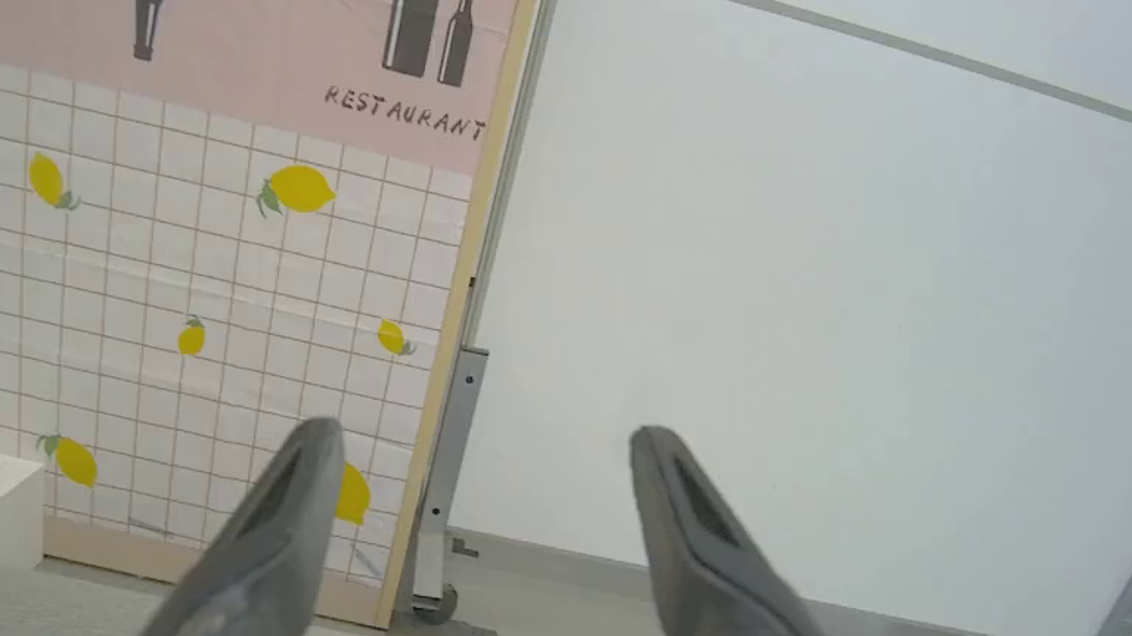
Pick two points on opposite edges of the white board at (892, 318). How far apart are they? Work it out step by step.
True size ≈ 79.4 cm
Endpoints: (816, 599), (960, 70)
Apparent size = √((960 − 816)² + (599 − 70)²) = 548 px
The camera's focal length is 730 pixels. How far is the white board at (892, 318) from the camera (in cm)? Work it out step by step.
Depth = focal length × true size / apparent size = 730 × 79.4 / 548 = 105.8 cm
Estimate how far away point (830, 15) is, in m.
0.911
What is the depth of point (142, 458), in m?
0.928
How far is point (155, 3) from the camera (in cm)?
76.3
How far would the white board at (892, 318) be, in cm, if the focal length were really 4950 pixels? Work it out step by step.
Depth = focal length × true size / apparent size = 4950 × 79.4 / 548 = 717.2 cm
